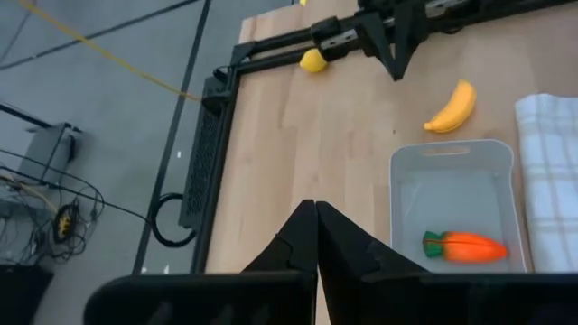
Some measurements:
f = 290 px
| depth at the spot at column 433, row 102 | 48.3 cm |
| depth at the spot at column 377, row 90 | 53.4 cm |
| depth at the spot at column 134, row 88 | 262.2 cm |
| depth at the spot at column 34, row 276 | 202.2 cm |
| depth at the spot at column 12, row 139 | 299.1 cm |
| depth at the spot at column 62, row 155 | 257.0 cm |
